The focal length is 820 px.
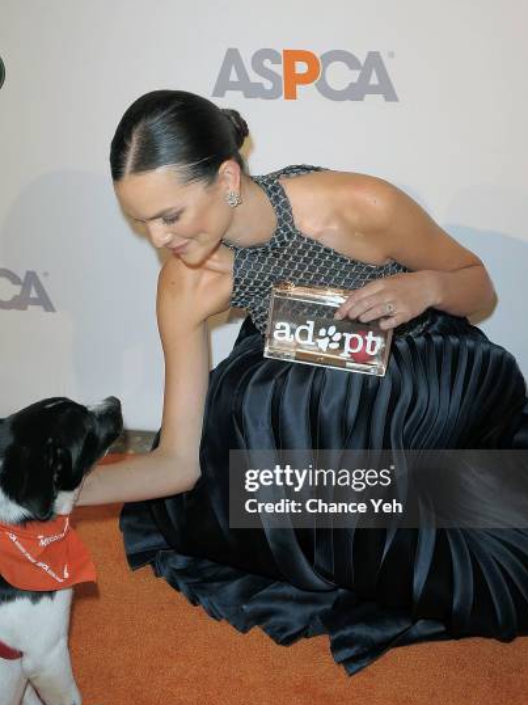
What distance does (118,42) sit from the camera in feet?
6.73

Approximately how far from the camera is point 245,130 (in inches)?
62.7

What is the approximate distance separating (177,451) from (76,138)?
3.01ft

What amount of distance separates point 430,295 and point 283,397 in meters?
0.37

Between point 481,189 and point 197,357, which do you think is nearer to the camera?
point 197,357

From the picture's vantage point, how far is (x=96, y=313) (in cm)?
246

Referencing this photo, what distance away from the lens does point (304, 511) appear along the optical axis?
181 cm

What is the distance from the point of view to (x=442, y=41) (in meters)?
2.01

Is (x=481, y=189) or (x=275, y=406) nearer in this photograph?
(x=275, y=406)

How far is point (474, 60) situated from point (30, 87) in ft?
3.71

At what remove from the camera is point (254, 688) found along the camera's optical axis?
5.80 ft

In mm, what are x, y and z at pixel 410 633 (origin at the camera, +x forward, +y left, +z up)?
(1850, -332, -636)

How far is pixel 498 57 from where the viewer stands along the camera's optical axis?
201 cm

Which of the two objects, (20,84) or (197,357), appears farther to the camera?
(20,84)

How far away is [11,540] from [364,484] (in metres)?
0.75

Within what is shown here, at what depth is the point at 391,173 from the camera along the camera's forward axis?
2.17 meters

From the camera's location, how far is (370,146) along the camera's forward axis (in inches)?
84.4

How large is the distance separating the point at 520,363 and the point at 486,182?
0.60 m

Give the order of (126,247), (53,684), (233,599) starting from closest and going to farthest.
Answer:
(53,684)
(233,599)
(126,247)

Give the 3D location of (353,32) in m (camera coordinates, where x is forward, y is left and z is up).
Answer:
(2.01, -0.22, 0.79)

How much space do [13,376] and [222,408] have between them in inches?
40.9

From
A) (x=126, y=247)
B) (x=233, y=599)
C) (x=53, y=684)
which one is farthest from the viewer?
(x=126, y=247)

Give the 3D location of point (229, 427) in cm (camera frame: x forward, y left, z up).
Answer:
(181, 8, -17)
